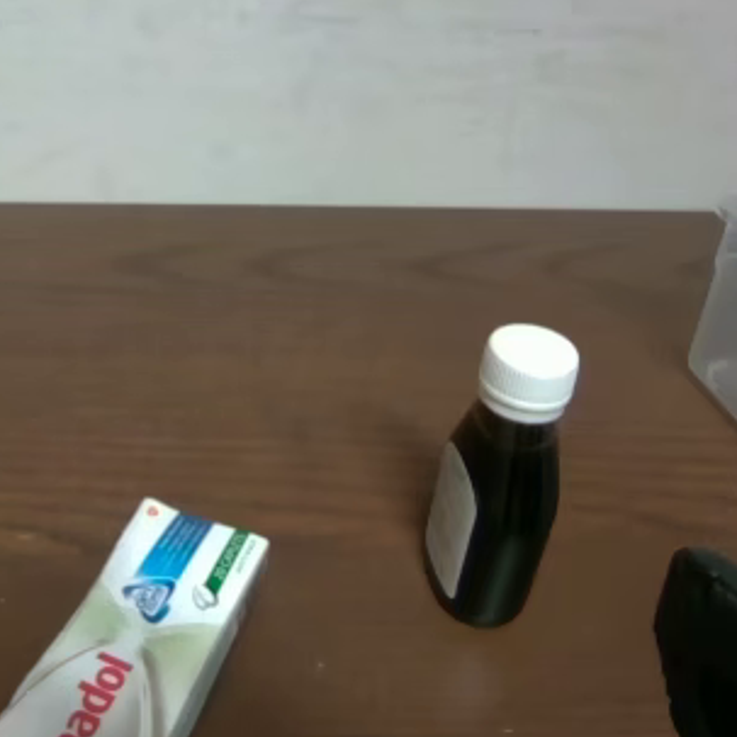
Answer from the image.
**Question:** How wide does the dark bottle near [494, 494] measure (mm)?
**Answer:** 40 mm

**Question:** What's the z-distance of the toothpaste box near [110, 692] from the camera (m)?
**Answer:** 0.233 m

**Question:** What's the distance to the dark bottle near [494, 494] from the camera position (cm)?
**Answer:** 26.7 cm

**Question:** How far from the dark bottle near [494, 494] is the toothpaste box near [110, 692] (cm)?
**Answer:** 13.8 cm

